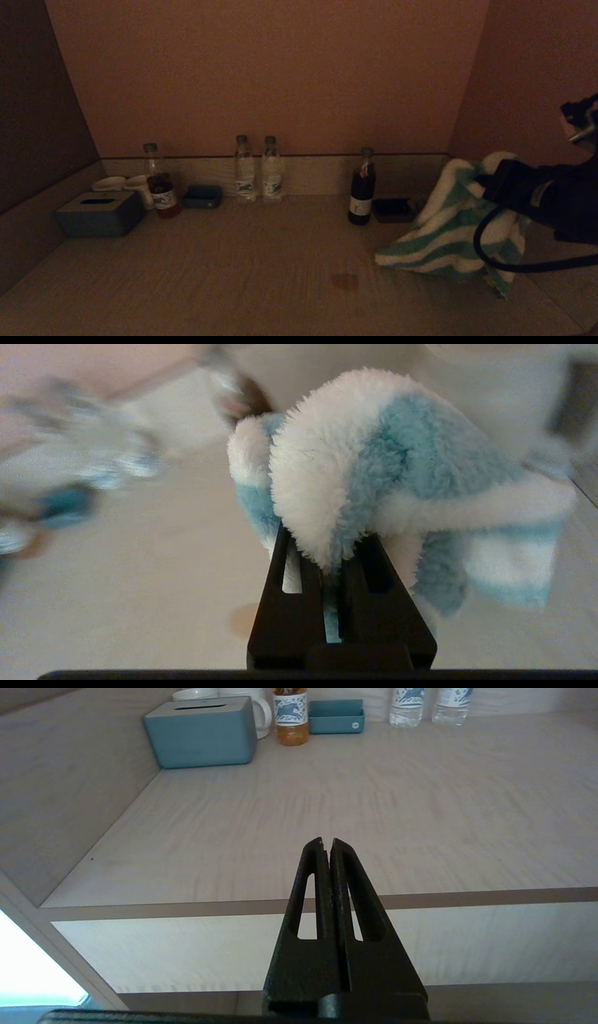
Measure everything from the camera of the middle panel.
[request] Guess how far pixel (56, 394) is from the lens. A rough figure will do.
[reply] 53 centimetres
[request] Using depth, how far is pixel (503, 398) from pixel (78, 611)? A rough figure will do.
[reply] 68 centimetres
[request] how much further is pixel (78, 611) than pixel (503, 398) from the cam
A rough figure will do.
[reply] 25 centimetres
